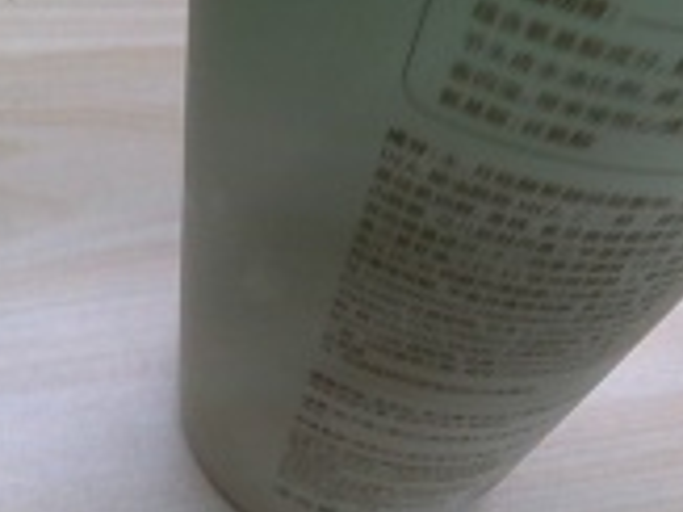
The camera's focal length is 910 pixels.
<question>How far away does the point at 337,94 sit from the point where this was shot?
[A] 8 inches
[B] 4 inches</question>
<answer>B</answer>
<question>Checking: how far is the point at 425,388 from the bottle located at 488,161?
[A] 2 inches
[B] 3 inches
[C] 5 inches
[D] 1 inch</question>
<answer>A</answer>
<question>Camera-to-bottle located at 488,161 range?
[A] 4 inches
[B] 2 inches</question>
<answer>A</answer>
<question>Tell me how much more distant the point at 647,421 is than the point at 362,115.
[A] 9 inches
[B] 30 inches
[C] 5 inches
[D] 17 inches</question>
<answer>C</answer>
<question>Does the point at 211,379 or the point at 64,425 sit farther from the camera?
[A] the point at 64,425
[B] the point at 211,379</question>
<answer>A</answer>
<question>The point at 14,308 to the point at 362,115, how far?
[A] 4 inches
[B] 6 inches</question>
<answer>B</answer>
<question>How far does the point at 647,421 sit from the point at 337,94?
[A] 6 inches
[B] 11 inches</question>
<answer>A</answer>
